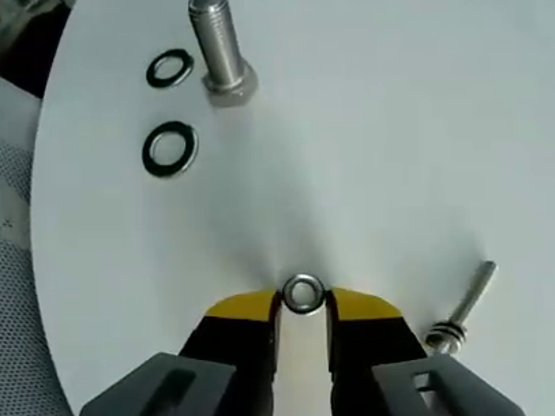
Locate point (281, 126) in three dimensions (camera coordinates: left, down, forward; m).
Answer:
(-0.002, -0.044, 0.153)

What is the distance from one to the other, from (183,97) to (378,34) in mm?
142

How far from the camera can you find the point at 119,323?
13.0 centimetres

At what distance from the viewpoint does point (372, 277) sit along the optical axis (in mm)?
128

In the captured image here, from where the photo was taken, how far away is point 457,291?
12.1 centimetres

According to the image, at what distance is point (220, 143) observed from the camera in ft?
0.50

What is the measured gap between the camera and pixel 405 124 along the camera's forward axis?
0.15 m

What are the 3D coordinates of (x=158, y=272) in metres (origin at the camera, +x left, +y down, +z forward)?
(0.060, 0.034, 0.136)

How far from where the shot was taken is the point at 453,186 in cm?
13.6

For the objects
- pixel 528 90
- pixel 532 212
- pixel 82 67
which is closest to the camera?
pixel 532 212

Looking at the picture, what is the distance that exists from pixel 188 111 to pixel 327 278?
12.2cm

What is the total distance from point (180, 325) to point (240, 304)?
0.05 metres

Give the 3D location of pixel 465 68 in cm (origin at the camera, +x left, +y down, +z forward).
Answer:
(-13.5, -9.5, 15.7)

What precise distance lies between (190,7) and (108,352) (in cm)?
17.9

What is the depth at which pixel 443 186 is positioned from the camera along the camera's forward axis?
0.14 meters

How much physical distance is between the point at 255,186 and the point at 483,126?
14.6cm

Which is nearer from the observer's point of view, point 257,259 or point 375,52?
point 257,259

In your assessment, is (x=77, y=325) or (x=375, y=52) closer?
(x=77, y=325)

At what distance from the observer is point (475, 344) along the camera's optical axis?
11.2 centimetres

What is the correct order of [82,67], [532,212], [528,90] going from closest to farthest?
[532,212], [528,90], [82,67]

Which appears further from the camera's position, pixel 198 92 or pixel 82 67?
pixel 82 67

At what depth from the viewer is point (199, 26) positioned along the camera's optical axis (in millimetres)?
107
